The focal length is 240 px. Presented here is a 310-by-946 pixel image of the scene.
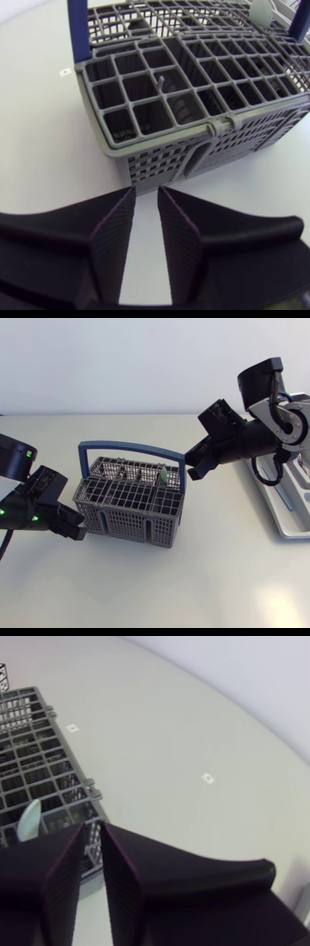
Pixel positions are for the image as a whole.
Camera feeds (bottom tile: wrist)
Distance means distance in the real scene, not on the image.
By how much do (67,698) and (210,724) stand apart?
289 mm

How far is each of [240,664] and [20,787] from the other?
544 millimetres

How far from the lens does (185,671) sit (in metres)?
0.60

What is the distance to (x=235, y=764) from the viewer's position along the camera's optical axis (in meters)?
0.41

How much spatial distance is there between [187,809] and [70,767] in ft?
0.64

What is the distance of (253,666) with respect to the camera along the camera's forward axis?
475mm

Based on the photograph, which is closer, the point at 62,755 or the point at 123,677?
the point at 62,755

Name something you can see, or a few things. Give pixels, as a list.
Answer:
- pale green utensil [30, 816]

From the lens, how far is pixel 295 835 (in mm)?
360

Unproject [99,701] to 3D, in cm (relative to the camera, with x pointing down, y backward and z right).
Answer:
(-17.0, -42.4, -10.0)

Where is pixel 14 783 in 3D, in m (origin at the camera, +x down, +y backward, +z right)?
(-0.004, -0.157, -0.104)

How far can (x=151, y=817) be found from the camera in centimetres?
31.3

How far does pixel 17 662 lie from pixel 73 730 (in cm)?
30.4

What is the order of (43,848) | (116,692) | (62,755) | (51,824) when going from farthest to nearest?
(116,692), (62,755), (51,824), (43,848)

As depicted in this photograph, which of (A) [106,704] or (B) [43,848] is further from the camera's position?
(A) [106,704]

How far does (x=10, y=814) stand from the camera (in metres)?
0.14

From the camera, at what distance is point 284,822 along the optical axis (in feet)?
1.21

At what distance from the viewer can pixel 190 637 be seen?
0.53 meters
